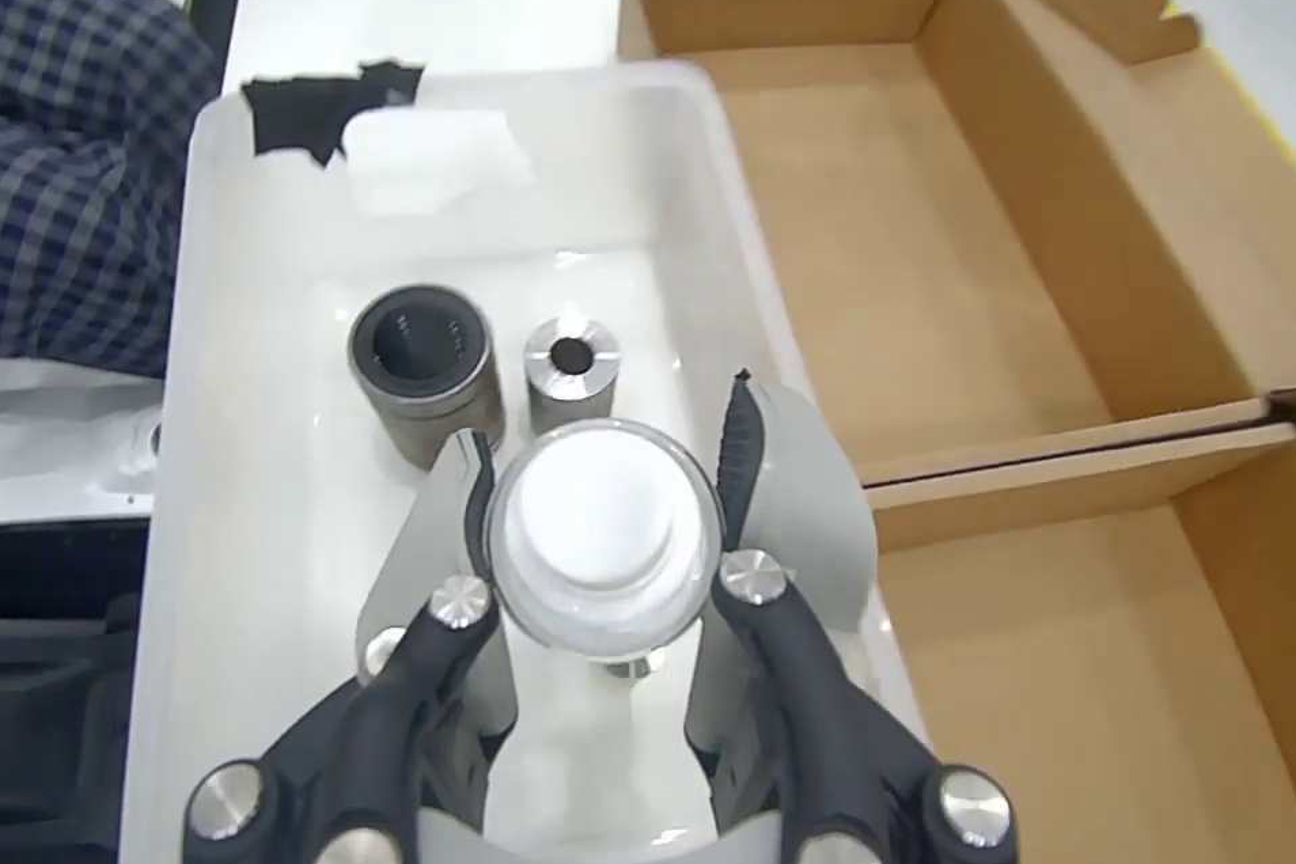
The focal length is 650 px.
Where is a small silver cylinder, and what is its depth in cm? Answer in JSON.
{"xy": [569, 353], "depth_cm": 26.4}
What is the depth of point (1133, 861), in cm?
24.3
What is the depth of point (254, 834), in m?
0.07
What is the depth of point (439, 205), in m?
0.30
